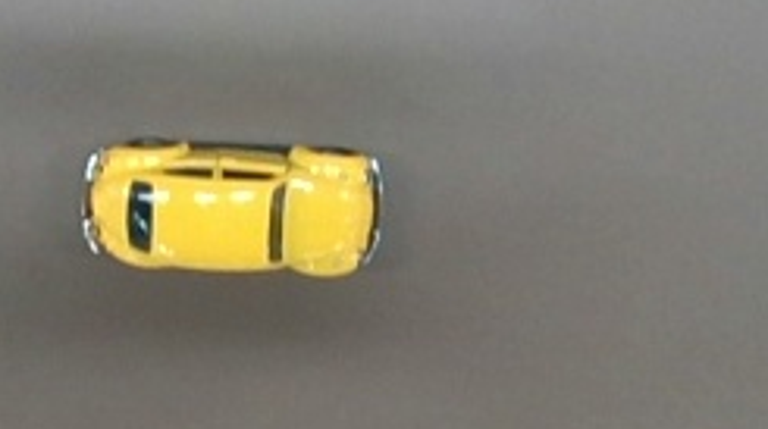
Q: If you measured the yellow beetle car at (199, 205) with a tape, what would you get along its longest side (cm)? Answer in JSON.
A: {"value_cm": 10.8}
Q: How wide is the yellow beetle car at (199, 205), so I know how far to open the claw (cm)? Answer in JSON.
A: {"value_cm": 4.6}
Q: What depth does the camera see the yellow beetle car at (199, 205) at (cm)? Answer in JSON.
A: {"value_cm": 43.3}
